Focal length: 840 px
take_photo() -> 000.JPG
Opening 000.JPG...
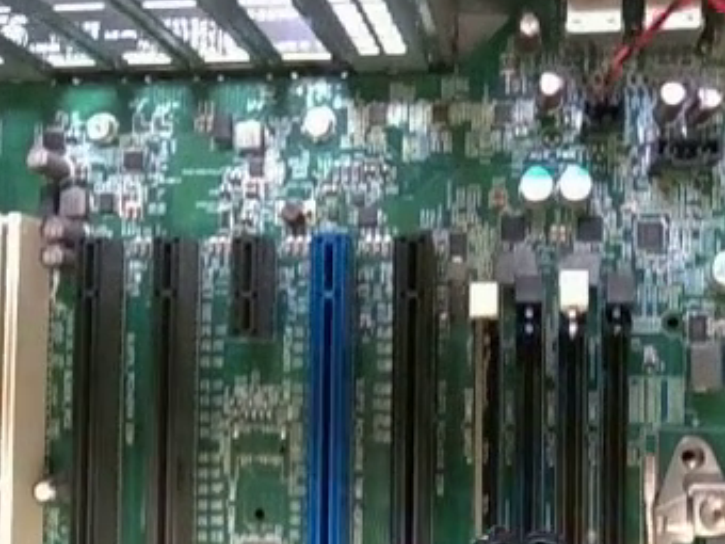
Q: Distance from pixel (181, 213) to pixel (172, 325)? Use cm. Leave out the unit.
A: 3.0
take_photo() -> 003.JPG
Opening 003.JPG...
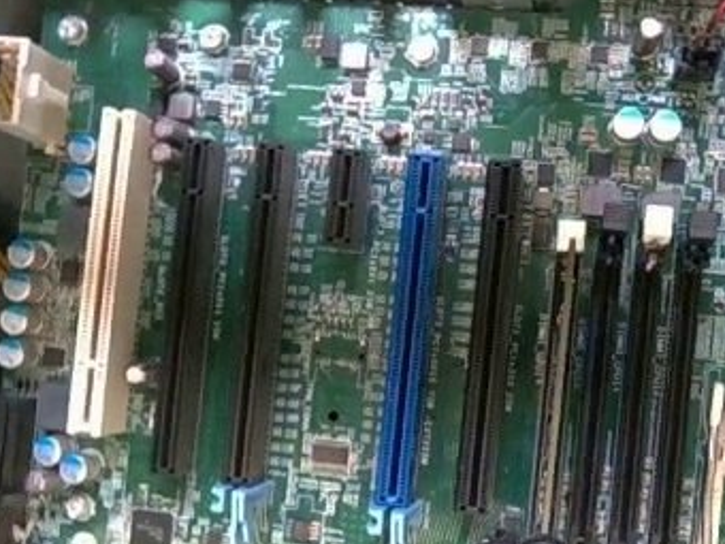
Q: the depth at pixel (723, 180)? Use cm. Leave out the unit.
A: 20.8
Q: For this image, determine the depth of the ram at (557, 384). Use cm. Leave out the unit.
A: 20.9
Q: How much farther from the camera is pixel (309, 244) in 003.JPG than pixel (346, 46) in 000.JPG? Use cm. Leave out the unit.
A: 3.0
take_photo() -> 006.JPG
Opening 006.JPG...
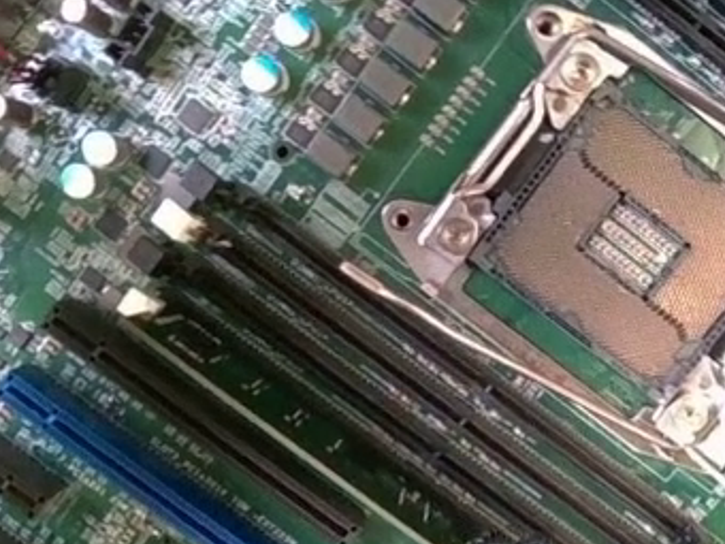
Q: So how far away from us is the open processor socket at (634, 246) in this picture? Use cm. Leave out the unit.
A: 19.3
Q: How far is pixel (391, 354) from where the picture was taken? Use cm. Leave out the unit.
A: 20.1
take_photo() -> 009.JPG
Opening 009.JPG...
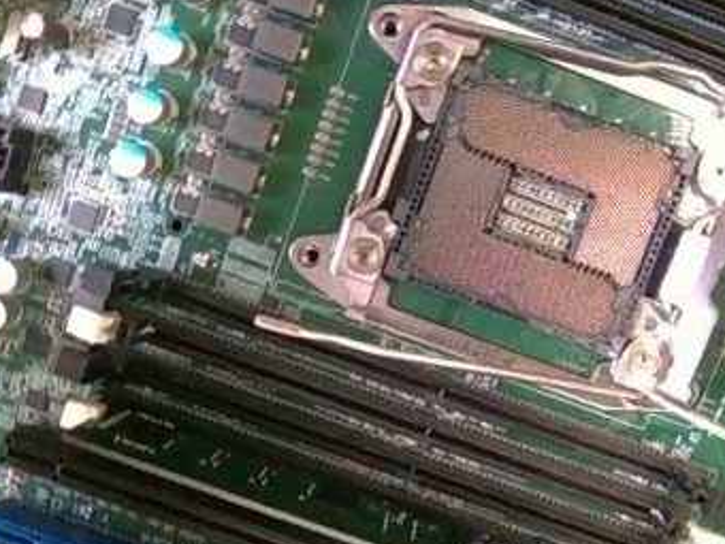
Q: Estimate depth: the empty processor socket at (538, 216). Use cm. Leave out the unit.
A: 19.5
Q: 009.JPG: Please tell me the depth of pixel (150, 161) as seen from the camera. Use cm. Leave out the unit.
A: 19.9
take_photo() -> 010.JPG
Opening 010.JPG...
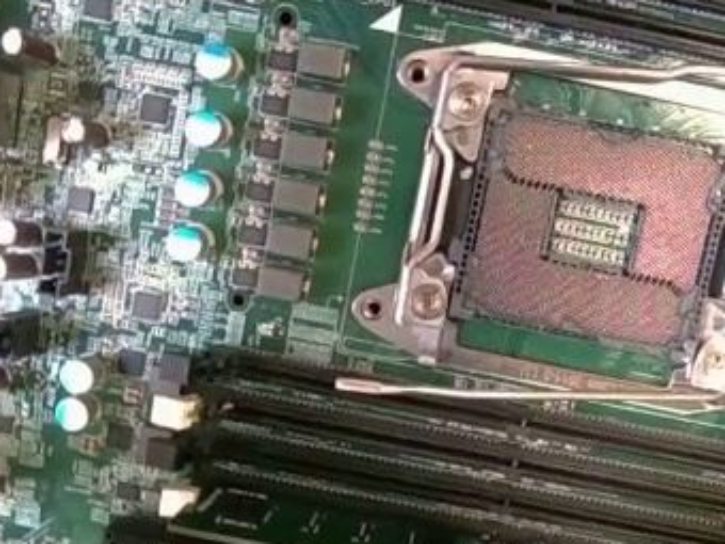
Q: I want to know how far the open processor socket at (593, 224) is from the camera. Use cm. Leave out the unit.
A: 19.4
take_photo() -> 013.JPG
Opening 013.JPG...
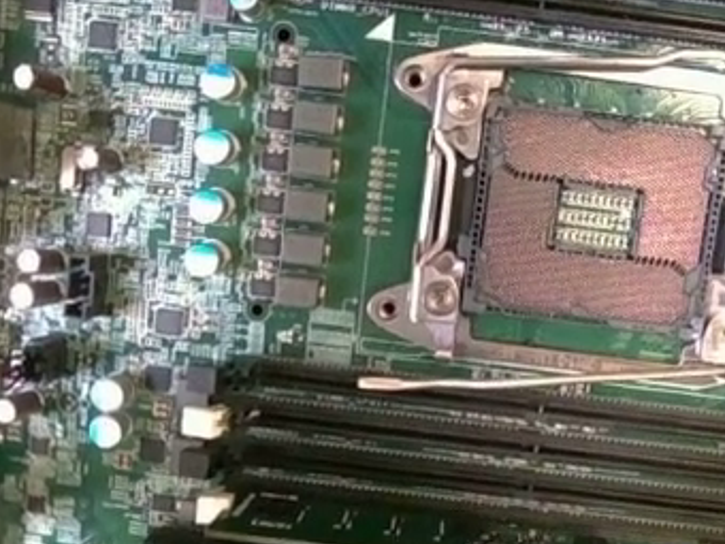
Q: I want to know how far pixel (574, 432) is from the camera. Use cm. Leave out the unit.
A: 20.2
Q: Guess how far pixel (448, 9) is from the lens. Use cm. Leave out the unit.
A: 20.0
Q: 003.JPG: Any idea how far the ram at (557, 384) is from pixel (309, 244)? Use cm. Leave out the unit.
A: 7.6
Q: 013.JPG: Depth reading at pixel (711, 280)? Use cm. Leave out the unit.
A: 19.6
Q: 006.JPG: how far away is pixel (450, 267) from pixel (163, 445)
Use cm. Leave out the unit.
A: 8.5
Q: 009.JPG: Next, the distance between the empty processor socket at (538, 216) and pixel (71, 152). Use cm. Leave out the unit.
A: 11.1
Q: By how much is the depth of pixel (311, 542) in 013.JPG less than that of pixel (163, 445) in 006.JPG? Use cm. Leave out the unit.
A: 3.1
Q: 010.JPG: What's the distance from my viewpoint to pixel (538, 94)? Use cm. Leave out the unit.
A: 19.4
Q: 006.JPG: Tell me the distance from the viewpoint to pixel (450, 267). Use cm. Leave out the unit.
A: 19.6
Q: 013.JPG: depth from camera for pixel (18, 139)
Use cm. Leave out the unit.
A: 20.9
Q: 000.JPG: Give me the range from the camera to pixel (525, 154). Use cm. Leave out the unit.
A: 20.9
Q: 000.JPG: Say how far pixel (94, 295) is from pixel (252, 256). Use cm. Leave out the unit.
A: 4.1
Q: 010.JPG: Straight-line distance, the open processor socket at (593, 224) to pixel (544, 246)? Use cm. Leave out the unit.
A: 1.3
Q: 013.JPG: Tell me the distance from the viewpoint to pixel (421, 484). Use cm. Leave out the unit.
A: 20.8
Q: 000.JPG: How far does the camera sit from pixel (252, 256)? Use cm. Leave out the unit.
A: 21.2
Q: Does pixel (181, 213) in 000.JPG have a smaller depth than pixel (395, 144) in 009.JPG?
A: No
